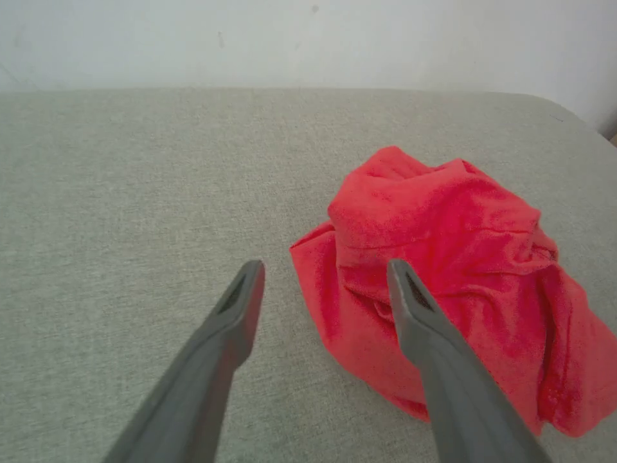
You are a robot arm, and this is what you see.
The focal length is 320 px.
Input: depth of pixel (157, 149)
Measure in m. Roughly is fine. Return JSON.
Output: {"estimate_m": 0.25}
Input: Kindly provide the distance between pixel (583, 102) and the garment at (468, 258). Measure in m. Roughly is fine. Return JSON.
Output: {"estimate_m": 0.92}
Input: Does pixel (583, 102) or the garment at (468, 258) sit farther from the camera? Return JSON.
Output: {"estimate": "pixel (583, 102)"}
